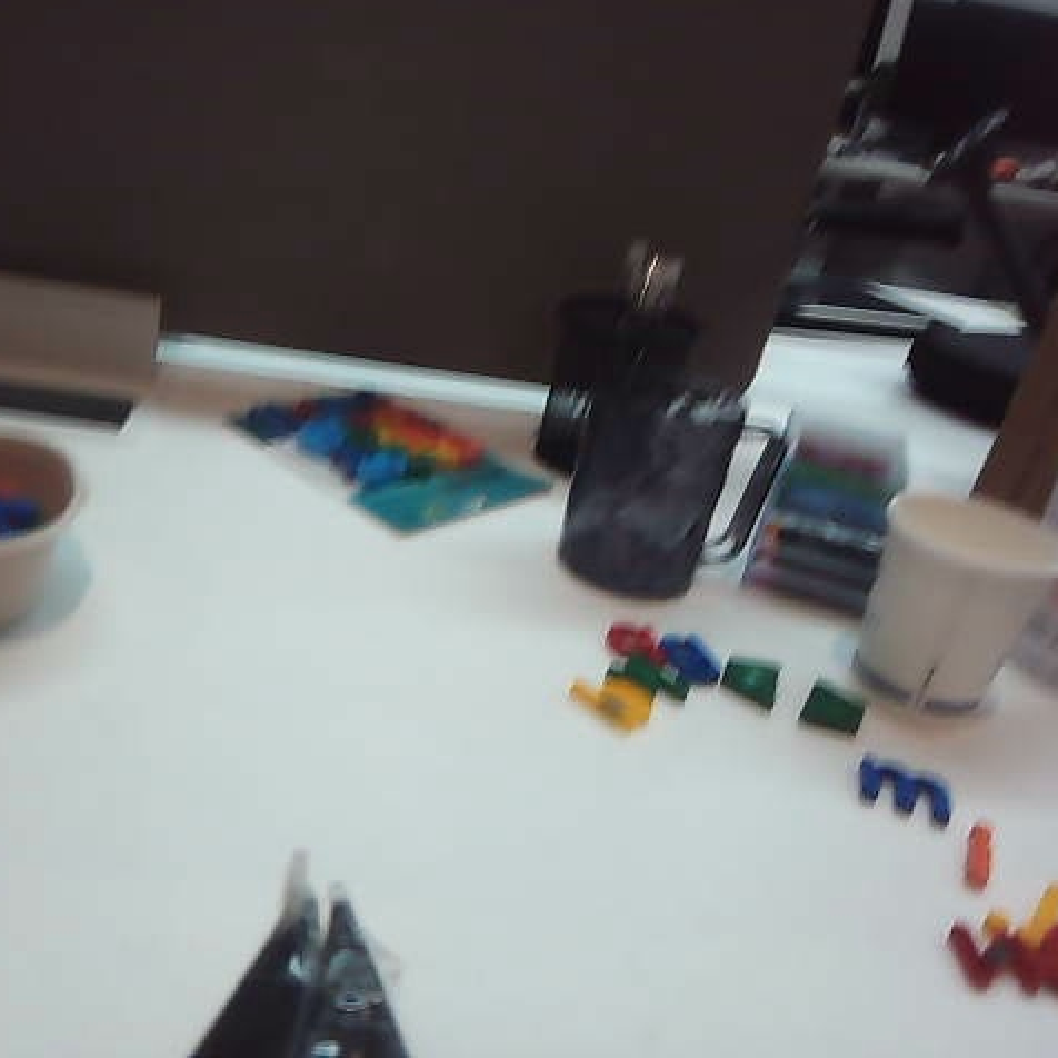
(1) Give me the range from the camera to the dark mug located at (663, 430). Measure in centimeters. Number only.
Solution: 46.9
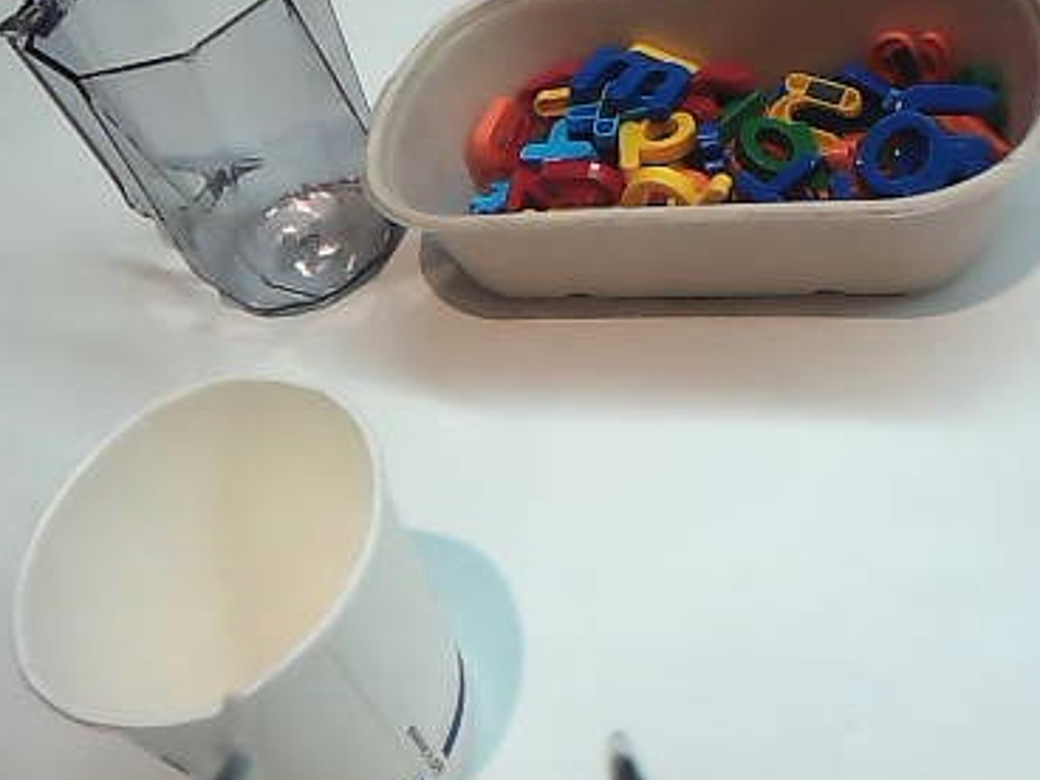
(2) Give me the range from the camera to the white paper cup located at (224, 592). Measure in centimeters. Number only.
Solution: 28.0
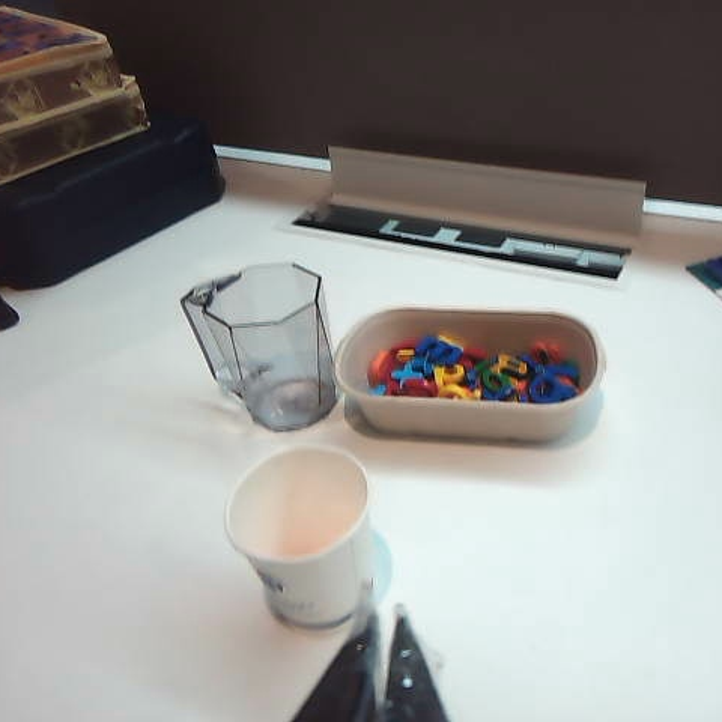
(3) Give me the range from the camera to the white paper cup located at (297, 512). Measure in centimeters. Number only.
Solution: 38.1
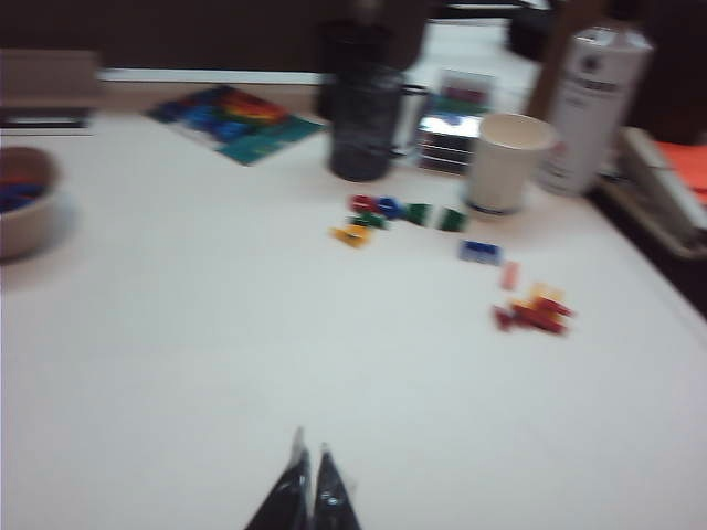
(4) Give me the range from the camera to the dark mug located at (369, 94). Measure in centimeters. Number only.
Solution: 46.0
